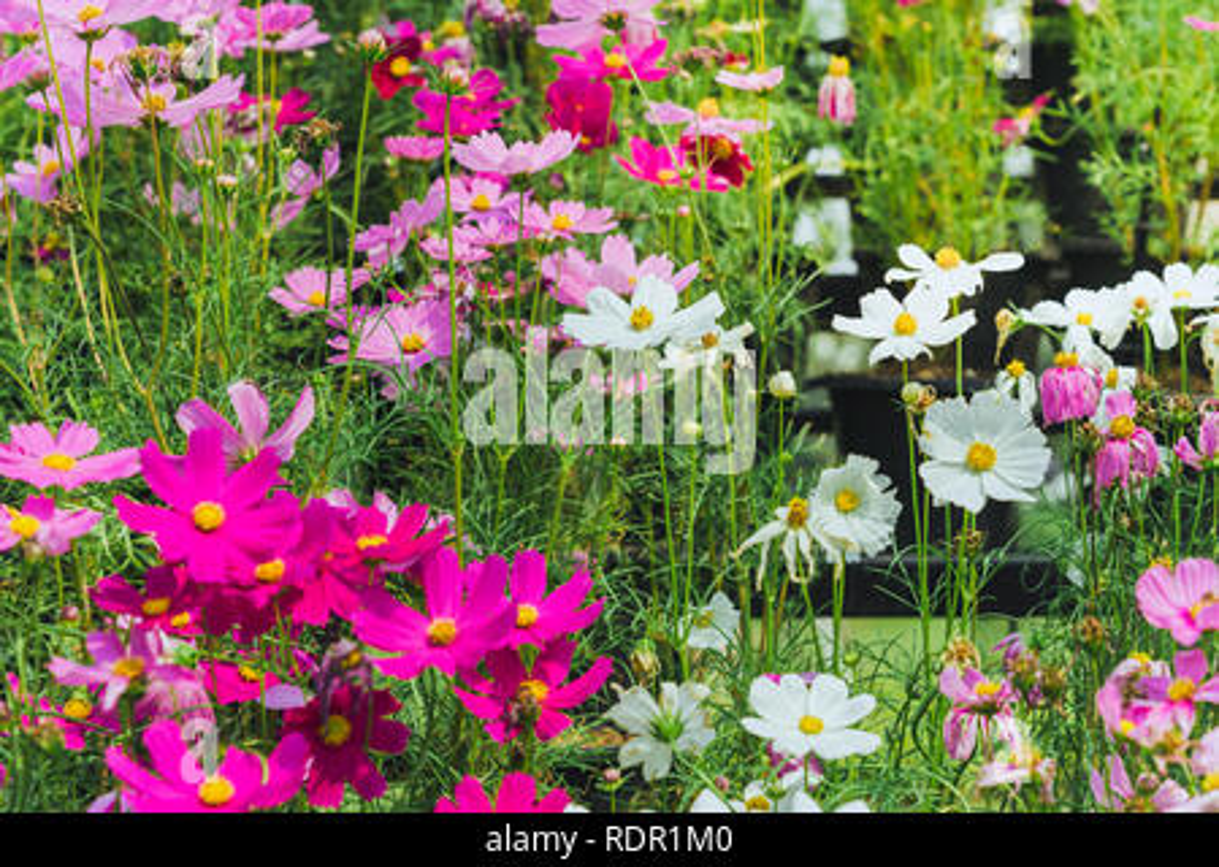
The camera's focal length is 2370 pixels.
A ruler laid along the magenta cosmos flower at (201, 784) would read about 7.6 centimeters.
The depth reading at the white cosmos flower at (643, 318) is 108.9 centimeters.
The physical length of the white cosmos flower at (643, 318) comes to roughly 7.3 centimeters.
